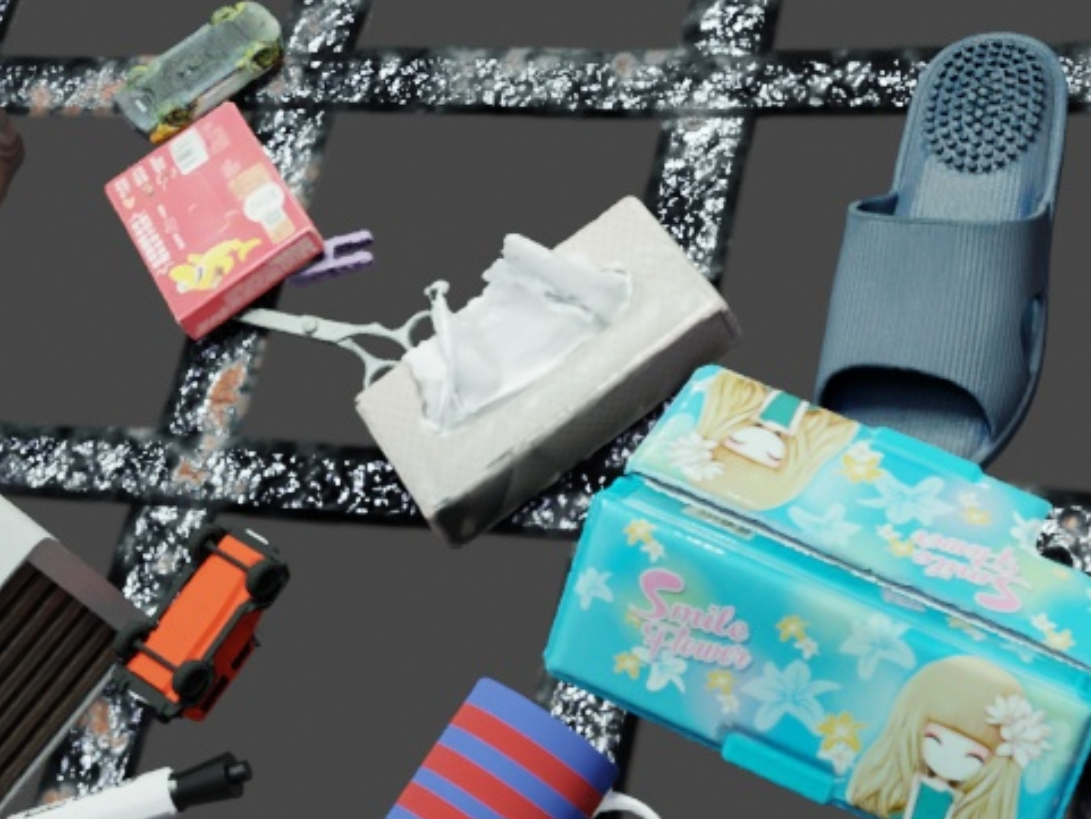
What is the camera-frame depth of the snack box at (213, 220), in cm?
115.9
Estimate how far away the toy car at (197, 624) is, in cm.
102.2
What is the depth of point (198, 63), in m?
1.201
